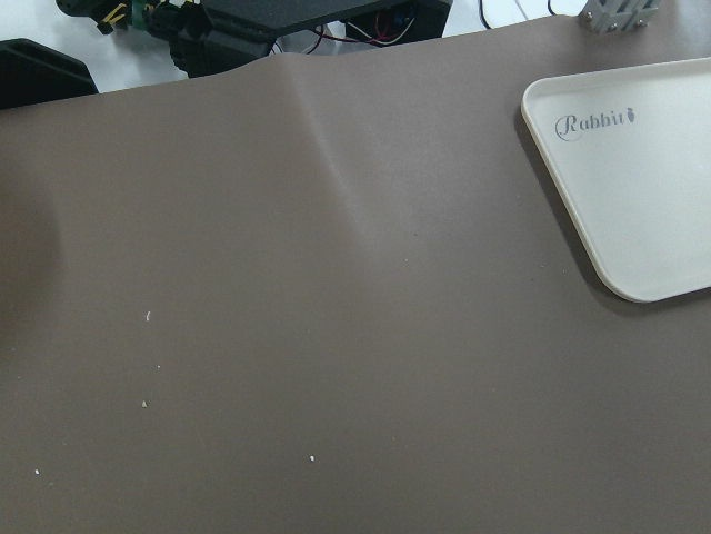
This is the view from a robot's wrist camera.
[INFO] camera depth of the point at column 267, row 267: 0.382 meters
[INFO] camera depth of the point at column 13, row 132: 0.403 meters
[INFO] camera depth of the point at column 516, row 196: 0.434 meters
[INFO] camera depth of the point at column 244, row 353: 0.356 meters
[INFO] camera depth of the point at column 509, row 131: 0.461 meters
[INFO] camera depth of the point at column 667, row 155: 0.470 meters
